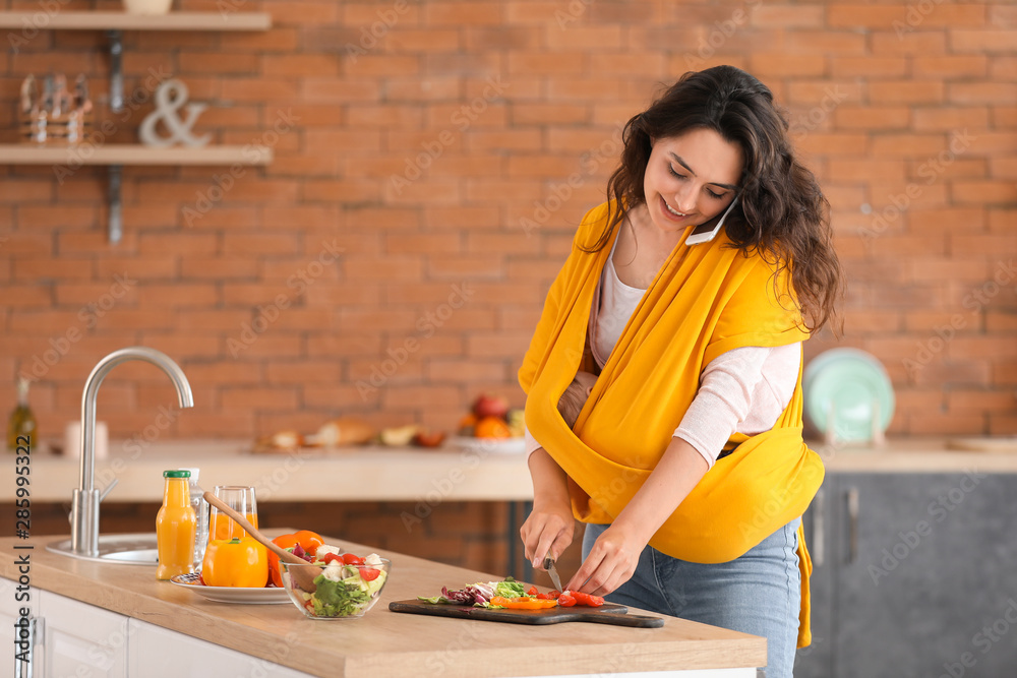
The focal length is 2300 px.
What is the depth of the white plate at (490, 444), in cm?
428.2
